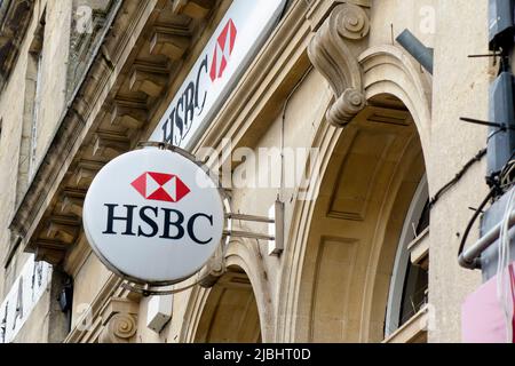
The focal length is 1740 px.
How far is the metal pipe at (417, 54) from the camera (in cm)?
1143.8
